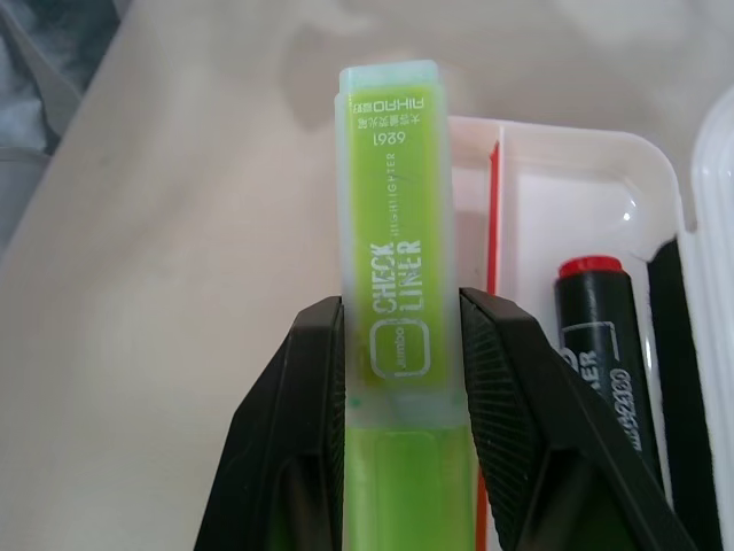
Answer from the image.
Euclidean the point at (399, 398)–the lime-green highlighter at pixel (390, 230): 3.4cm
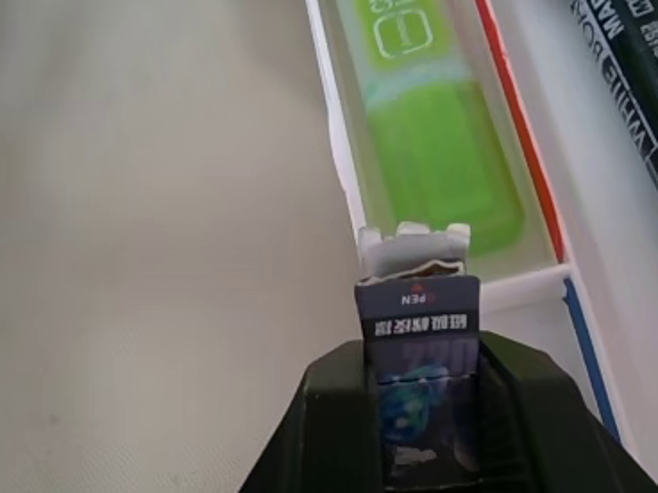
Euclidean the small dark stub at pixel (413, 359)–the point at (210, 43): 12.8cm
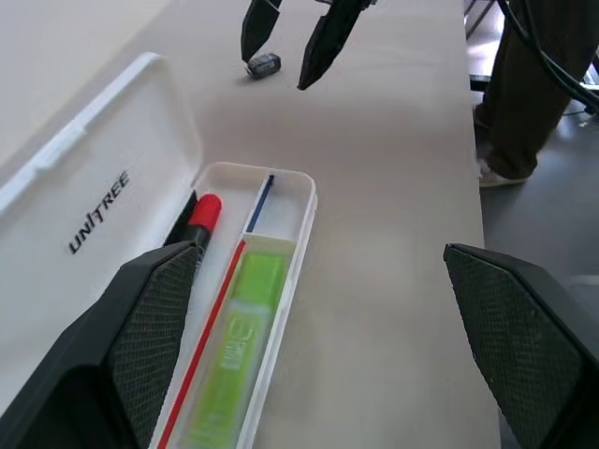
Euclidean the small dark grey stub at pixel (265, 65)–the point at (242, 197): 17.7cm
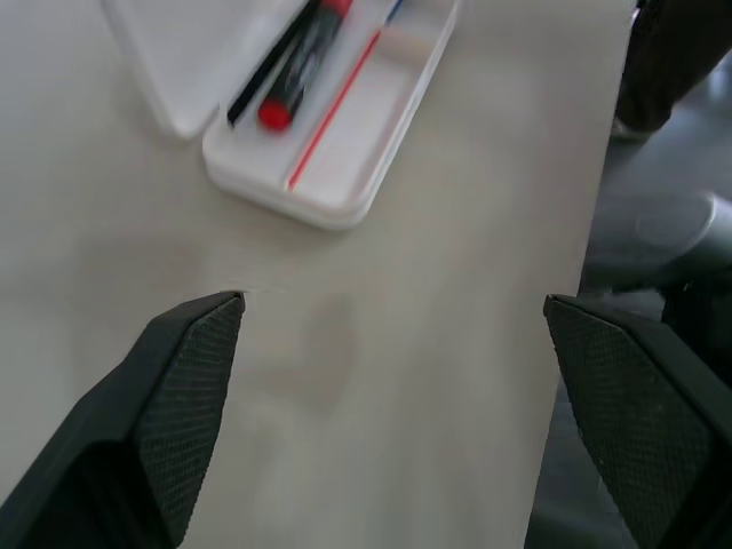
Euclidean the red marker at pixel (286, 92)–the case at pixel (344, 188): 5.9cm
